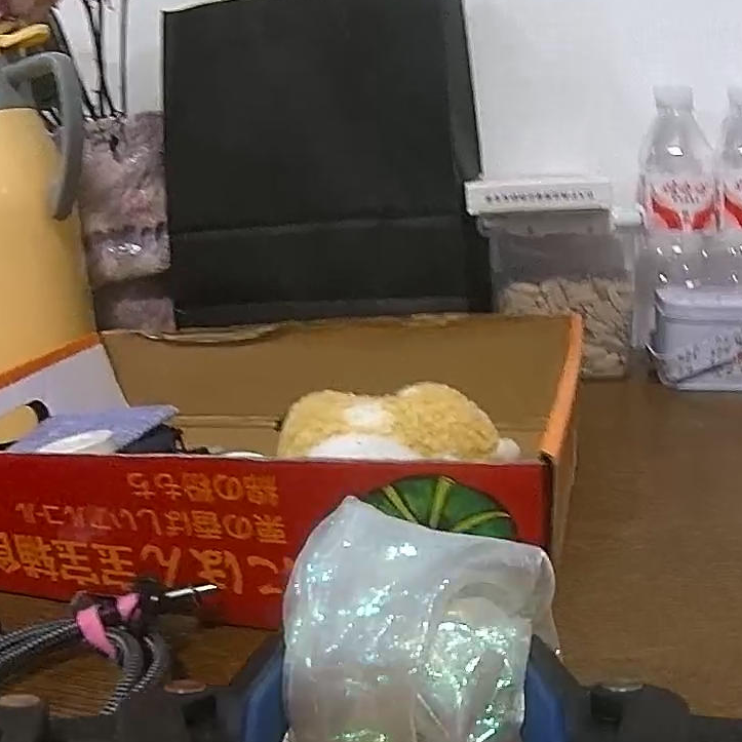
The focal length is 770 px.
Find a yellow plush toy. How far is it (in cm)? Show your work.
Position in the image: (435, 422)
Edges: (285, 420), (492, 422)
Apparent size = √((492 − 285)² + (422 − 420)²) = 207 px
True size ≈ 9.6 cm
Distance from the camera = focal length × true size ÷ apparent size = 770 × 9.6 ÷ 207 = 35.7 cm
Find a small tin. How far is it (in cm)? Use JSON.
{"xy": [719, 338], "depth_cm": 50.4}
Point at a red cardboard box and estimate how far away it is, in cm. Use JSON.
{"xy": [25, 523], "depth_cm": 28.8}
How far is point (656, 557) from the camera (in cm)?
31.0
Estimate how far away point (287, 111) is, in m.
0.550
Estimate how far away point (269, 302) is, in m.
0.608
